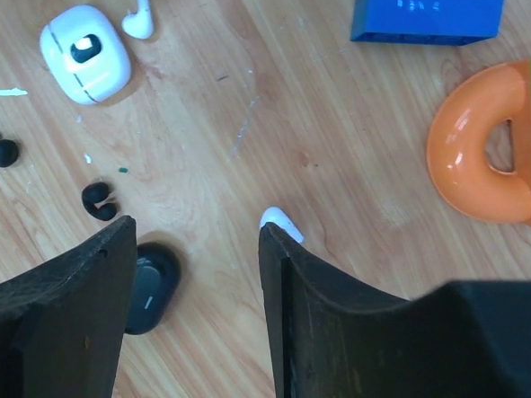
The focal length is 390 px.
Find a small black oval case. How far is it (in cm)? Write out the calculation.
Position in the image: (158, 269)
Edges: (148, 331), (161, 244)
Span in the image = √((161 - 148)² + (331 - 244)²) = 88 px
True span ≈ 5.8 cm
Distance = focal length · true span / span in the image = 390 · 5.8 / 88 = 25.7 cm
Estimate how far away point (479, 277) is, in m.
0.25
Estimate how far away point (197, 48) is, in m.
0.23
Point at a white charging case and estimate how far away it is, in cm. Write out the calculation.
Position in the image: (84, 51)
Edges: (60, 14), (111, 95)
Span in the image = √((111 - 60)² + (95 - 14)²) = 96 px
True span ≈ 5.4 cm
Distance = focal length · true span / span in the image = 390 · 5.4 / 96 = 21.9 cm
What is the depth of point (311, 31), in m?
0.23
